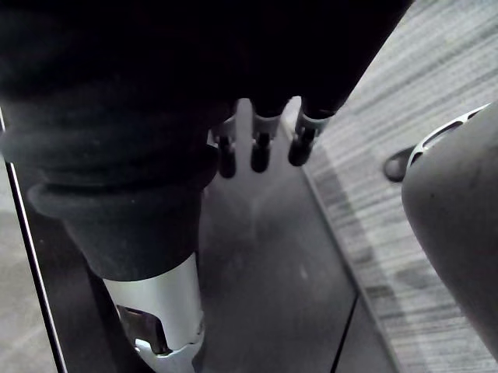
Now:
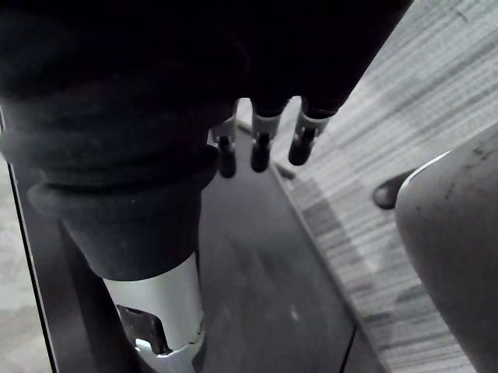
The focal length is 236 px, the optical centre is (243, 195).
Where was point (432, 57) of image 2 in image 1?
[463, 18]
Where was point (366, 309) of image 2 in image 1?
[363, 281]
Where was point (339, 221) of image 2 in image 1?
[345, 193]
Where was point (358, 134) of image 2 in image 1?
[374, 99]
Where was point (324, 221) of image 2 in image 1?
[330, 191]
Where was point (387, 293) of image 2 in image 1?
[386, 266]
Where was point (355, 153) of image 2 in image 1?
[369, 120]
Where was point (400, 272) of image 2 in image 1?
[402, 245]
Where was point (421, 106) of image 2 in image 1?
[446, 72]
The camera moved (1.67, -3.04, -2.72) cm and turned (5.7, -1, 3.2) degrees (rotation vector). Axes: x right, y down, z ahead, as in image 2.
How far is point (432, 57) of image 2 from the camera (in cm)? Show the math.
In image 1: (463, 18)
Lens distortion: too large to triangulate
Estimated depth ≈ 51.1 cm
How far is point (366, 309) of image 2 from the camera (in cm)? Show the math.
In image 1: (363, 281)
Lens distortion: small
With the camera's turn undone = (363, 281) rotated by (-5.7, 1, -3.2) degrees = (379, 302)
Parallax in x = 379 - 366 = 13 px
Pixels from centre = 379 - 243 = 136 px
Depth = (focal length × move right - pixels from centre × move ahead) / parallax = (236 × 1.67 - 136 × (-2.72)) / 13 = (394.12 - (-369.92)) / 13 = 764.04 / 13 = 58.8 cm
